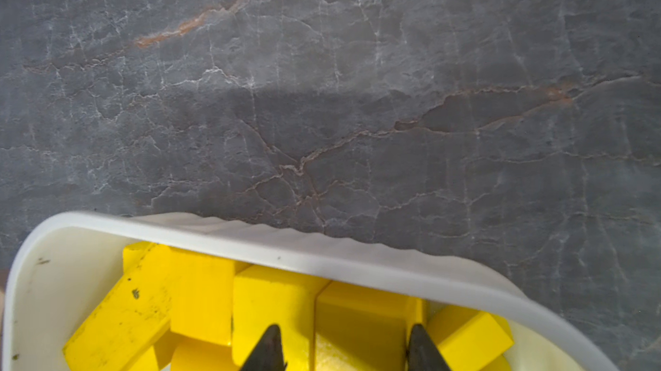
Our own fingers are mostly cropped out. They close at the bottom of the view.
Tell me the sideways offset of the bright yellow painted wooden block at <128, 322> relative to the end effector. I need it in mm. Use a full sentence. For the fingers to line up with the bright yellow painted wooden block at <128, 322>, the hand should shift 98 mm left.
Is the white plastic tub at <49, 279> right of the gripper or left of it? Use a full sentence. Relative to the end effector, the white plastic tub at <49, 279> falls on the left.
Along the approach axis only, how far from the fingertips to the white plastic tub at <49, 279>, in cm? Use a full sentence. Measured along the approach axis, the fingertips are short of the white plastic tub at <49, 279> by 5.0 cm.
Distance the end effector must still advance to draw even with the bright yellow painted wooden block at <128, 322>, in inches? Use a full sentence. The approach depth from the fingertips to the bright yellow painted wooden block at <128, 322> is about 1.5 in.
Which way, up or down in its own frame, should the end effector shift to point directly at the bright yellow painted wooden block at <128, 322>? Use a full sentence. In the end effector's frame, pointing straight at the bright yellow painted wooden block at <128, 322> requires the gripper to move down.
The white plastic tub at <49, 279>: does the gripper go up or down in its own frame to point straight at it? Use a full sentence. For pointing at the white plastic tub at <49, 279>, the required vertical shift in the gripper frame is down.
